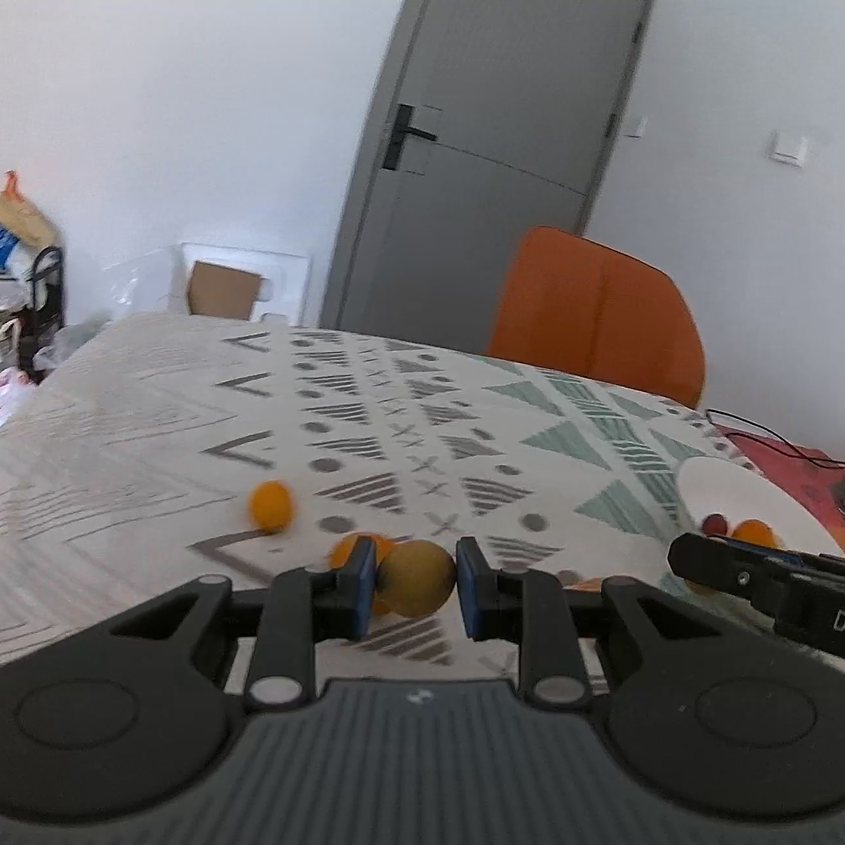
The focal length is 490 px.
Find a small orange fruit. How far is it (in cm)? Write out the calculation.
Location: (270, 504)
Edge pixels: (266, 481), (275, 533)
Span in the image = √((275 - 266)² + (533 - 481)²) = 53 px
Actual span ≈ 2.6 cm
Depth = focal length · actual span / span in the image = 490 · 2.6 / 53 = 24.0 cm
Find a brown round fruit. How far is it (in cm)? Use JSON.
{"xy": [415, 578], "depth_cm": 13.1}
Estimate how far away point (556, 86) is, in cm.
135.2
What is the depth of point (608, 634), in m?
0.088
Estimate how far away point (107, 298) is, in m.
1.316
